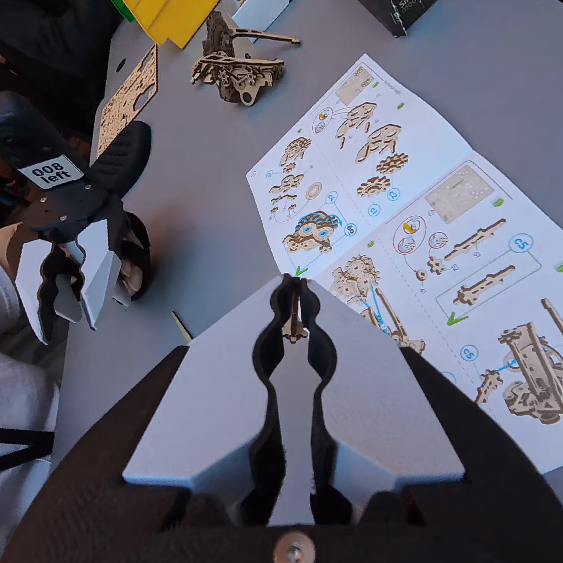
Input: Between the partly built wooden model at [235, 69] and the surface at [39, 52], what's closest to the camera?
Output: partly built wooden model at [235, 69]
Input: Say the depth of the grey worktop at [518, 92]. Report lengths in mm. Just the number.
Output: 200
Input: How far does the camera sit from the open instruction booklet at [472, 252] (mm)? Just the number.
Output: 181
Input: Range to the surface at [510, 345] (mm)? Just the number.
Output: 155
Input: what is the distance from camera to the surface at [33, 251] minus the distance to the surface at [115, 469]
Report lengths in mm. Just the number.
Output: 235
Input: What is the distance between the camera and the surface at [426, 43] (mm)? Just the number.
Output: 259
